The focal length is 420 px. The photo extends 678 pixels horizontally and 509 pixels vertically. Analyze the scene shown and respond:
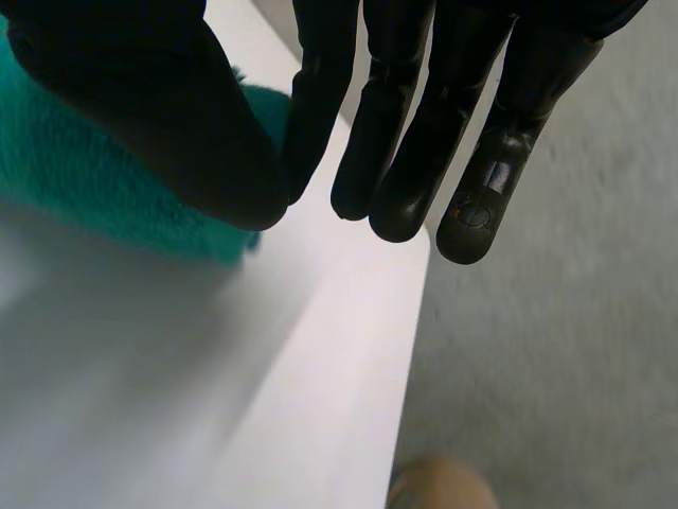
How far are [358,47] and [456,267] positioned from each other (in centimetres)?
38.1

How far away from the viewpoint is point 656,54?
1.655 feet

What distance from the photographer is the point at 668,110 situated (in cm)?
52.5

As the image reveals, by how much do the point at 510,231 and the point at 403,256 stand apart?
224mm

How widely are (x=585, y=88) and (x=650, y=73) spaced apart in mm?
72

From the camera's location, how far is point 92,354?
21.1cm

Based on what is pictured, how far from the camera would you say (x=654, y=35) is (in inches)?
19.55

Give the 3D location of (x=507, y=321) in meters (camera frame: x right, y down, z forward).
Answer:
(0.303, 0.124, 0.729)

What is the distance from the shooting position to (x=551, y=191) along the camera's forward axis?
610mm

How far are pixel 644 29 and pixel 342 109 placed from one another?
0.389m

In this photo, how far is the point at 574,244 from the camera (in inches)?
25.03

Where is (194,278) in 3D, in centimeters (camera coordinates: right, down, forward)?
(-9.3, 1.8, 27.6)

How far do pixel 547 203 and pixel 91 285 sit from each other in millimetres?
604

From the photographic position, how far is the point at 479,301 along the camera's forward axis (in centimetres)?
72.9

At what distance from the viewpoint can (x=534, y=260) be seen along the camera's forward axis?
666mm

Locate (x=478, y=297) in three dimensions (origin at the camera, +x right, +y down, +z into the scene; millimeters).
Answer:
(249, 81, 725)

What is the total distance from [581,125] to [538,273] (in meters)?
0.234

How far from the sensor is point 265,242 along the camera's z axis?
0.348 m
